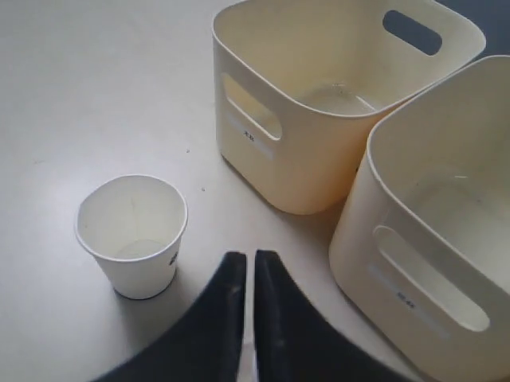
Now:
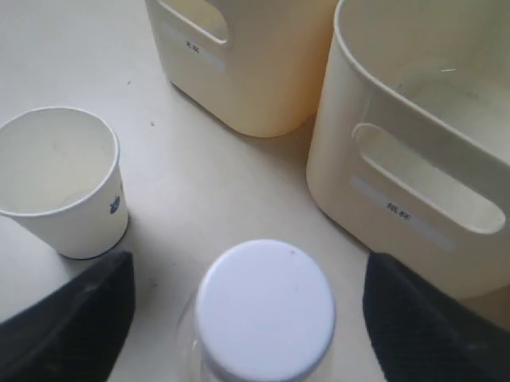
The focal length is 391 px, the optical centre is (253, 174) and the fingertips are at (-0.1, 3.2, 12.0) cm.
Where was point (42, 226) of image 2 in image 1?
[119, 269]
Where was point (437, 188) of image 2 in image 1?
[436, 286]
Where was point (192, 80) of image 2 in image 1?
[242, 159]
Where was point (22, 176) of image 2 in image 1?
[104, 224]
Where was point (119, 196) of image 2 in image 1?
[177, 252]
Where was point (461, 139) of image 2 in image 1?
[455, 253]
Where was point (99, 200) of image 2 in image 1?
[166, 254]
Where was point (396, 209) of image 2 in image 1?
[404, 298]
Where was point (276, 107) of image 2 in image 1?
[310, 193]
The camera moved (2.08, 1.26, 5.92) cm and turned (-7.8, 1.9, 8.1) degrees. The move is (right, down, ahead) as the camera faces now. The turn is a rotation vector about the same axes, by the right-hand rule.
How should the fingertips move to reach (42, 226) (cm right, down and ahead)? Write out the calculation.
In image 1: (119, 269)
Lens distortion: small
Corrected for the turn = (119, 269) rotated by (7.8, -1.9, -8.1) degrees = (119, 233)
Shift in x = 119 − 42 = 77 px
Pixels from centre = 119 − 253 = -134 px
Depth = (focal length × move right − pixels from centre × move ahead) ÷ shift = (391 × 2.08 − (-134) × 5.92) ÷ 77 = (813.28 − (-793.28)) ÷ 77 = 1606.56 ÷ 77 = 20.9 cm
Right of the camera ≈ -11.1 cm
Down from the camera ≈ 2.7 cm
Offset = (right, down, depth) − fingertips = (-11.1, 2.7, 20.9) − (-0.1, 3.2, 12.0) = (-11.0, -0.5, 8.9) cm
Would the fingertips close on that exact spot? no
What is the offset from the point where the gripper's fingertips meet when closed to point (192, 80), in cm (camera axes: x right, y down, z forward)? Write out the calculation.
In image 1: (242, 159)
Lens distortion: small
Corrected for the turn = (242, 159) rotated by (7.8, -1.9, -8.1) degrees = (223, 108)
Shift in x = 223 − 192 = 31 px
Pixels from centre = 223 − 253 = -30 px
Depth = (focal length × move right − pixels from centre × move ahead) ÷ shift = (391 × 2.08 − (-30) × 5.92) ÷ 31 = (813.28 − (-177.6)) ÷ 31 = 990.88 ÷ 31 = 32.0 cm
Right of the camera = (x − centre x) × depth ÷ focal length = (192 − 253) × 32.0 ÷ 391 = -5.0 cm
Down from the camera = (y − centre y) × depth ÷ focal length = (80 − 174) × 32.0 ÷ 391 = -7.7 cm
Offset = (right, down, depth) − fingertips = (-5.0, -7.7, 32.0) − (-0.1, 3.2, 12.0) = (-4.9, -10.9, 20.0) cm
Would the fingertips close on that exact spot? no
